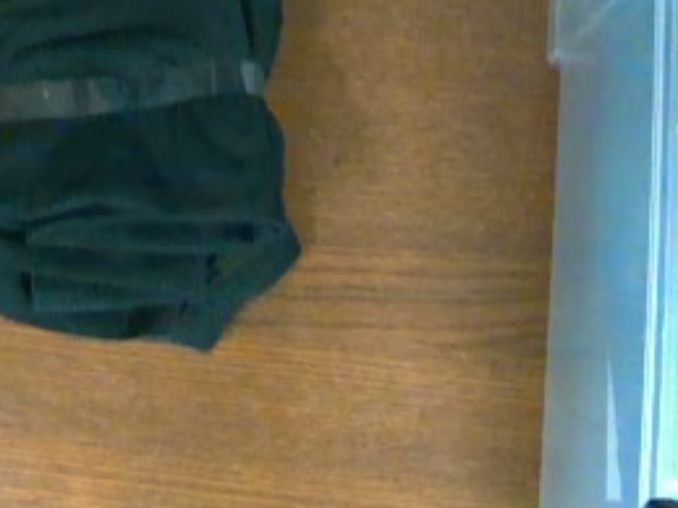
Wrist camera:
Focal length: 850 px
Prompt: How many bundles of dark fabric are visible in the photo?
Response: There is one bundle of dark fabric visible.

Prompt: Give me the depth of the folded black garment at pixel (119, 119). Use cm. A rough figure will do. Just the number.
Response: 28

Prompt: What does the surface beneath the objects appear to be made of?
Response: Wood or a wood-grain material.

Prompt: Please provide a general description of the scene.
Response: A dark, folded piece of fabric with a shiny strip across it lies at the upper left on a brown surface with visible grain. Along the right edge is part of a translucent, bluish object that resembles a plastic container. The area between them is largely empty.

